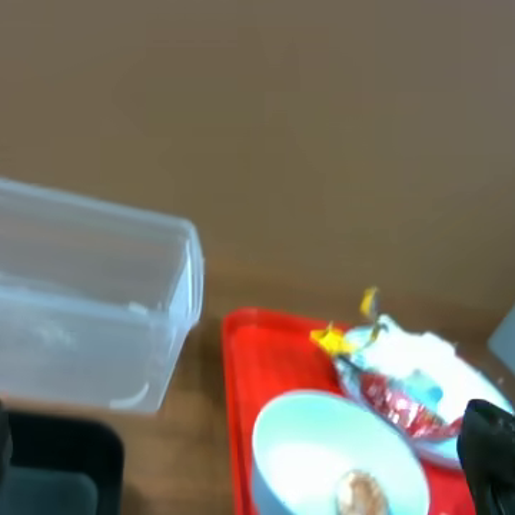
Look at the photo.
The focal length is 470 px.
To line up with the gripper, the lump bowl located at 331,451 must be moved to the left in this image.
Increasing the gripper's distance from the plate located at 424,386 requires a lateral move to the left.
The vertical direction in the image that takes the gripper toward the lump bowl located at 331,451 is down.
